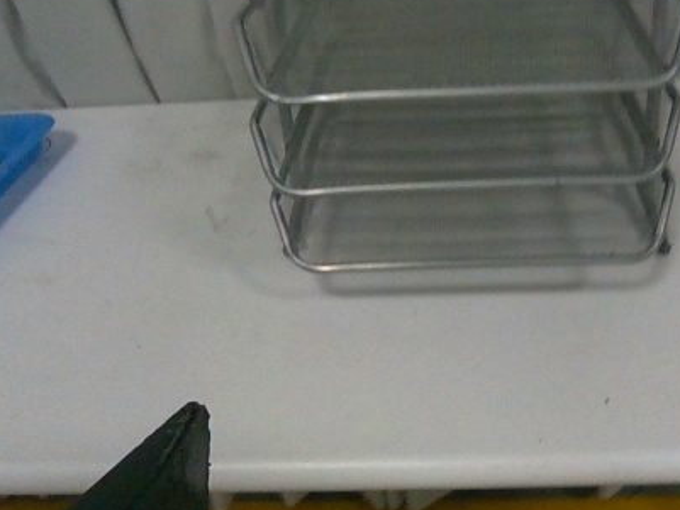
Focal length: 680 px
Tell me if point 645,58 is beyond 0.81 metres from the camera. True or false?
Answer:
False
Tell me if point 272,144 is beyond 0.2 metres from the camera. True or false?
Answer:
True
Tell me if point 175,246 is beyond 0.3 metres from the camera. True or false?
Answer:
True
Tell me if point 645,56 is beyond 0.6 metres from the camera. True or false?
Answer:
False
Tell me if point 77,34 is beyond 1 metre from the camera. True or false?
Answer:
False
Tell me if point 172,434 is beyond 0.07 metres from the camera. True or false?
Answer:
True
